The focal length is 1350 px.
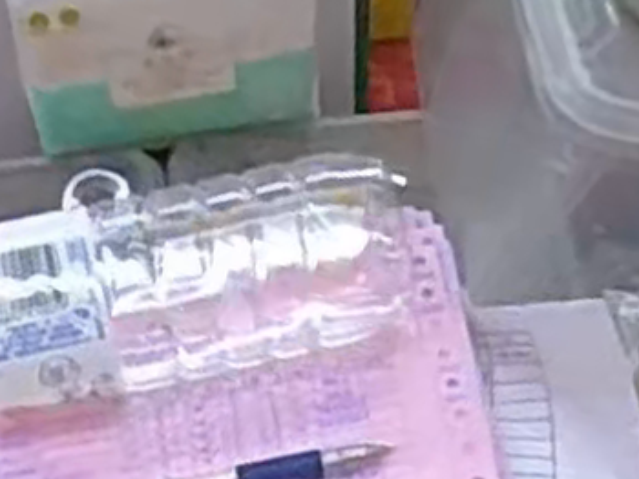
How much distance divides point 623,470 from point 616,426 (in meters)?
0.015

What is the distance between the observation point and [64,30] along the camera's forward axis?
0.511 meters

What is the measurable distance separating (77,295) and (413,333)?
0.125 meters

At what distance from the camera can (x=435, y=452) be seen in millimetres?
459

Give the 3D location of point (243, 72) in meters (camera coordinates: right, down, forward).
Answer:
(-0.030, -0.066, 0.543)

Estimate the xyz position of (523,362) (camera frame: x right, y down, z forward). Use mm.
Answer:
(72, 44, 484)

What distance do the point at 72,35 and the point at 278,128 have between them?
104mm

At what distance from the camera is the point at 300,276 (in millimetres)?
471

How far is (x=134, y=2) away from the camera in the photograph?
1.663 ft

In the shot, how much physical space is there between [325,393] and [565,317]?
0.288 feet

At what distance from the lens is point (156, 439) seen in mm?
464

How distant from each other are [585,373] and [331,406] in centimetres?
8.9

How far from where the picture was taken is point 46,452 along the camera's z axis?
464 mm

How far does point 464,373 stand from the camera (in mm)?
477

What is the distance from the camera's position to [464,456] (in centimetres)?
45.9

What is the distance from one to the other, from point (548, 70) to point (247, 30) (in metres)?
0.149

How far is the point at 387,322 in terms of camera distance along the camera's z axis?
48.6 centimetres

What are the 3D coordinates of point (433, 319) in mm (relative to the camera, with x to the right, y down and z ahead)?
(41, 29, 489)
